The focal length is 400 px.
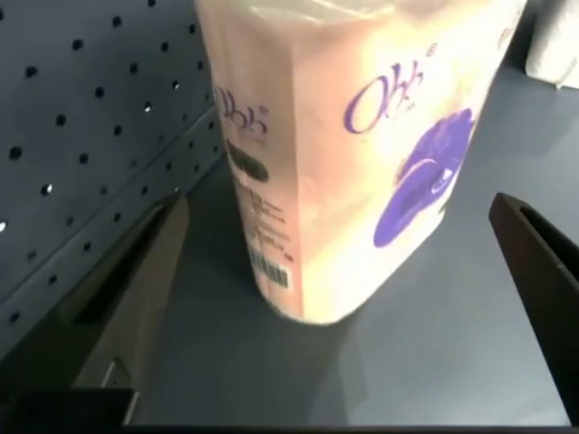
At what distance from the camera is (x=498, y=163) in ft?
1.04

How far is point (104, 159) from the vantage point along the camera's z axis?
25.6cm

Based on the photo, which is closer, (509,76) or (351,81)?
(351,81)

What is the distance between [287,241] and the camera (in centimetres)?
16.9

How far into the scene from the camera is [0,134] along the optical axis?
7.94 inches

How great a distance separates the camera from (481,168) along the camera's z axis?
0.32m

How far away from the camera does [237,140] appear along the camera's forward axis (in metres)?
0.14

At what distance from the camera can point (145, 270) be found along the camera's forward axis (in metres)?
0.10

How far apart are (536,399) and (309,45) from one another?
22.3cm

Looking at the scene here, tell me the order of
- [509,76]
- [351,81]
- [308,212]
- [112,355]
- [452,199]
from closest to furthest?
[112,355] → [351,81] → [308,212] → [452,199] → [509,76]

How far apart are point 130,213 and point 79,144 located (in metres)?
0.06

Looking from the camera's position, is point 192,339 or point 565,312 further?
point 192,339

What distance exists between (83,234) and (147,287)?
0.601 feet

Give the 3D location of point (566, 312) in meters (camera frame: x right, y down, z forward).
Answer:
(0.062, 0.021, 0.083)

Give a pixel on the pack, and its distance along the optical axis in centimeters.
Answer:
(341, 157), 13.4 centimeters

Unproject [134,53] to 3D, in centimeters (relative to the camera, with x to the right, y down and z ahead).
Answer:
(-9.4, -10.0, 24.9)

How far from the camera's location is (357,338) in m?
0.24

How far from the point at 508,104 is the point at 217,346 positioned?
0.34 metres
